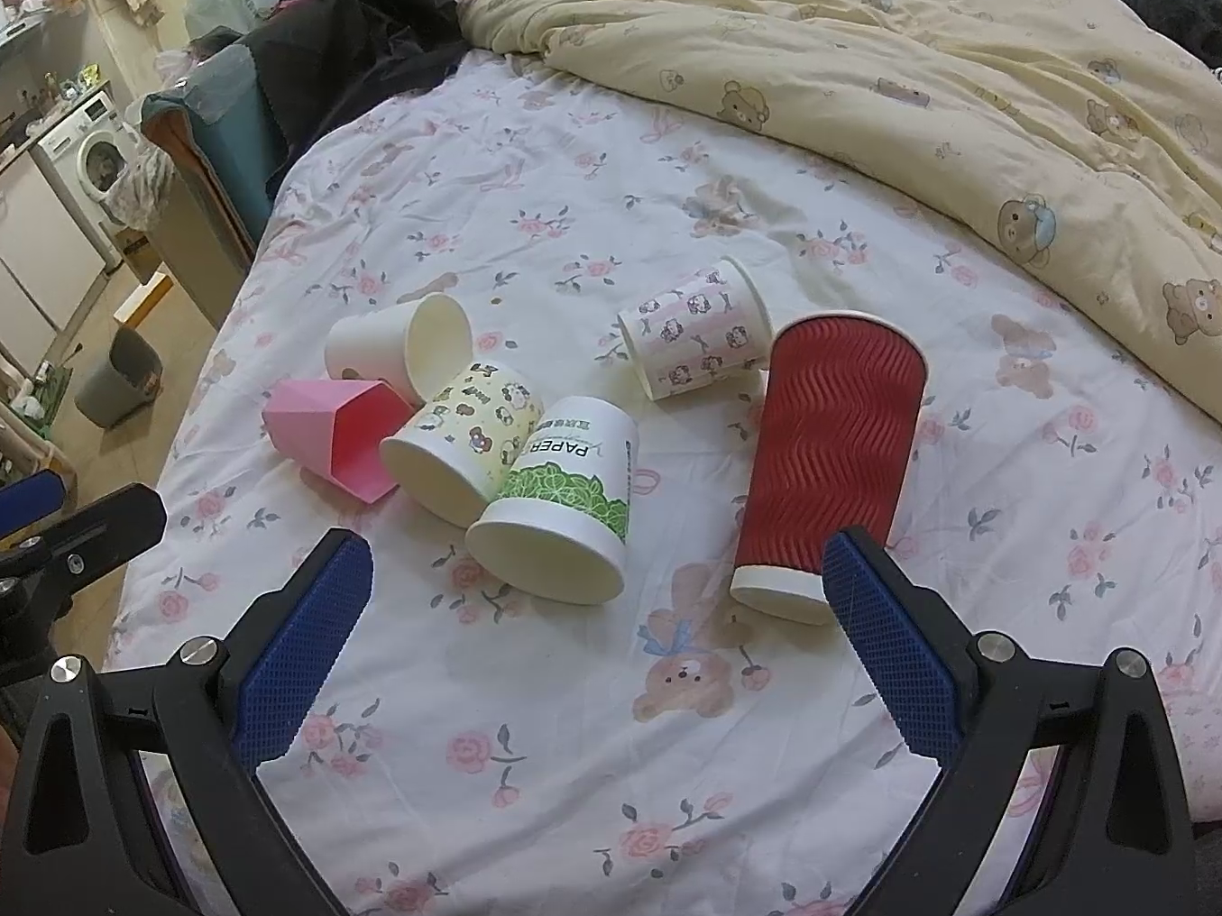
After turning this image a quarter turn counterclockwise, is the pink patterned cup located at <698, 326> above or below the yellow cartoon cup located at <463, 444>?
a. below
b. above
b
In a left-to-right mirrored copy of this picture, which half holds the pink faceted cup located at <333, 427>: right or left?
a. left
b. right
b
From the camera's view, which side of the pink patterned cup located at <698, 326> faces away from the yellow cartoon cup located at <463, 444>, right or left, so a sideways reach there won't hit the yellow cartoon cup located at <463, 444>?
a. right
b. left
a
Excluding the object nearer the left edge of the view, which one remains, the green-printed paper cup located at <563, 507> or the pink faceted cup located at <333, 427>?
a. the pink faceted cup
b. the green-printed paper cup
b
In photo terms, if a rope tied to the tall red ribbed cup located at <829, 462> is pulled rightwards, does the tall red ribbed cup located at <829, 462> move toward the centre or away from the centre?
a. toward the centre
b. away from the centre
b
